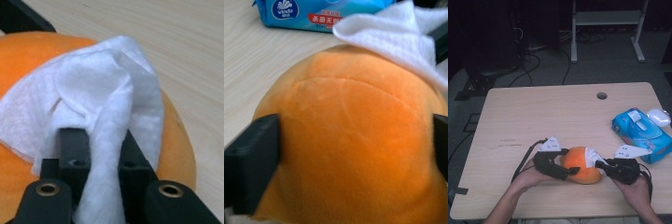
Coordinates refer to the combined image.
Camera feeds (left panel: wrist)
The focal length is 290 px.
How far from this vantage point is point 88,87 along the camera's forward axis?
91 millimetres

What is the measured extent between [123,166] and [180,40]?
26.9cm

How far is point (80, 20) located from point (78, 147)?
0.309m

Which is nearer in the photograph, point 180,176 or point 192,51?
point 180,176

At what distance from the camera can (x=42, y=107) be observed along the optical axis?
93 millimetres

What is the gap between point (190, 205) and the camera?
0.066 m

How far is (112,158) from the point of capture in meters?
0.081

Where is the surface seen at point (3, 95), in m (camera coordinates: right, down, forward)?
(-0.040, -0.006, 0.101)

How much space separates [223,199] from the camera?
0.193 metres

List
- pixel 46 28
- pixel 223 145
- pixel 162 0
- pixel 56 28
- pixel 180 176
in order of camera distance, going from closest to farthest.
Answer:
1. pixel 180 176
2. pixel 46 28
3. pixel 223 145
4. pixel 56 28
5. pixel 162 0

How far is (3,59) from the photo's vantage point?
0.383 ft

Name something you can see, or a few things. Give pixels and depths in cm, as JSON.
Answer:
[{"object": "white tissue", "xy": [93, 95], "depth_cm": 9.2}]

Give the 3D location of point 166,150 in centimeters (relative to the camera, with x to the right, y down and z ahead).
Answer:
(2.1, 1.5, 12.1)

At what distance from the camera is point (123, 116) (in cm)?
8.9

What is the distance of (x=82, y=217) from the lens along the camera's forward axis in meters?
0.070

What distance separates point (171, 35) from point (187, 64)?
0.179 ft

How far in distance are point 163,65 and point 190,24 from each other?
85 millimetres

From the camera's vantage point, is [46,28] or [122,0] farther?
[122,0]
